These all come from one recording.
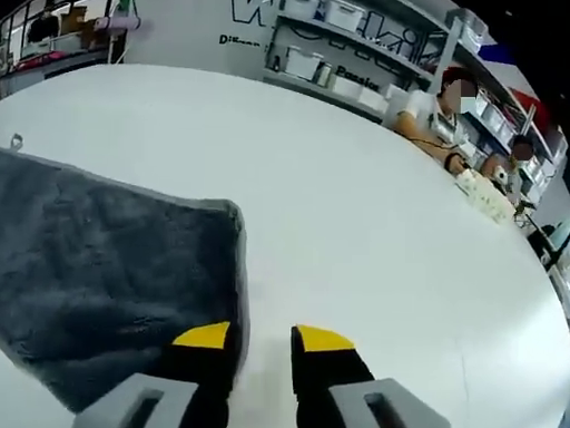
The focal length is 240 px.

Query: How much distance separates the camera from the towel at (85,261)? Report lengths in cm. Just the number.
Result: 11.0
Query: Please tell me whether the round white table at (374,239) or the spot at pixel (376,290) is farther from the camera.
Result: round white table at (374,239)
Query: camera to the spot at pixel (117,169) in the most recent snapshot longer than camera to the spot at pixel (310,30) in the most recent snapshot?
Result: no
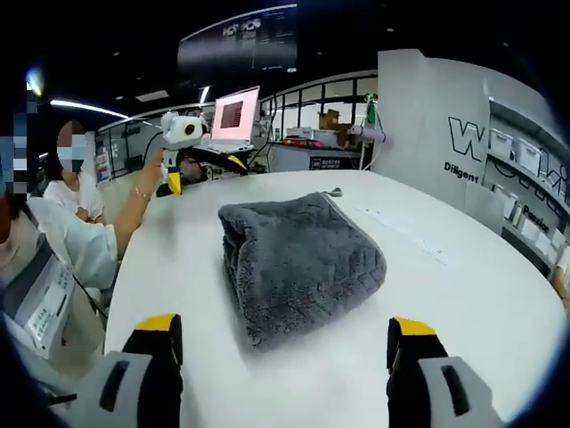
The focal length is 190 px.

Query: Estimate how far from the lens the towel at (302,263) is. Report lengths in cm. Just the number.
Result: 19.2
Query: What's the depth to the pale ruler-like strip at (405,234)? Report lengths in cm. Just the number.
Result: 38.1
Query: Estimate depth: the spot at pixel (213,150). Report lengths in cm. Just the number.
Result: 35.1
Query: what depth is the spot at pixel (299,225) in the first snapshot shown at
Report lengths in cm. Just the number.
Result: 21.5
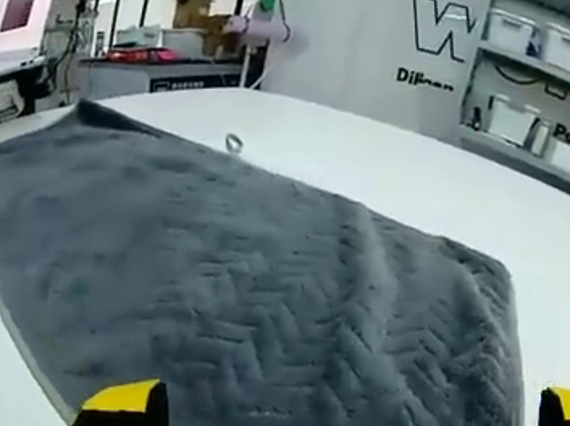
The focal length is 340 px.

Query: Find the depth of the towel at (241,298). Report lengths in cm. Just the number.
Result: 21.0
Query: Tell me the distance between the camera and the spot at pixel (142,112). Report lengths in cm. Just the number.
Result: 66.9
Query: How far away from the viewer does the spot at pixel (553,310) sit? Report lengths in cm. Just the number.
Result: 23.0
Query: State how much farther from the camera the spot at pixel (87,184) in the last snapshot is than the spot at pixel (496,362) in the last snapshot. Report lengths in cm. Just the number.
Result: 16.2
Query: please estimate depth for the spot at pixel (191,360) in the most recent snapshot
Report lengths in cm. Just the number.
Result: 16.1
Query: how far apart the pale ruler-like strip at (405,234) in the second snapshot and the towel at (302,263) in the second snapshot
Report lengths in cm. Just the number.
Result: 32.9
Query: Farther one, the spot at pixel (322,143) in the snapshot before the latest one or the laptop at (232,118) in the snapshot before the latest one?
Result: spot at pixel (322,143) in the snapshot before the latest one
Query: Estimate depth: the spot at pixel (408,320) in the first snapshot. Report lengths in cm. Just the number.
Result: 16.6
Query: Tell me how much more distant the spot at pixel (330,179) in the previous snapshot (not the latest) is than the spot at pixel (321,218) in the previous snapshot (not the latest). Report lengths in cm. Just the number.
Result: 51.9
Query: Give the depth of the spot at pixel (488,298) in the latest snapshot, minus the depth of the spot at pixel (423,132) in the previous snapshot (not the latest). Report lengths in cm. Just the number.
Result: -145.2
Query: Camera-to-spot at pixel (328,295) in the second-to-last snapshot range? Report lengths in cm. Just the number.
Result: 16.9
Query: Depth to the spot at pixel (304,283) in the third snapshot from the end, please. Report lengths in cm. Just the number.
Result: 16.7
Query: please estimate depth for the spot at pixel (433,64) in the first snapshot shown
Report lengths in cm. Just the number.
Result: 182.0
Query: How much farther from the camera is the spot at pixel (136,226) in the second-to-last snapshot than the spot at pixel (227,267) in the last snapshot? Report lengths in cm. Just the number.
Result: 11.8
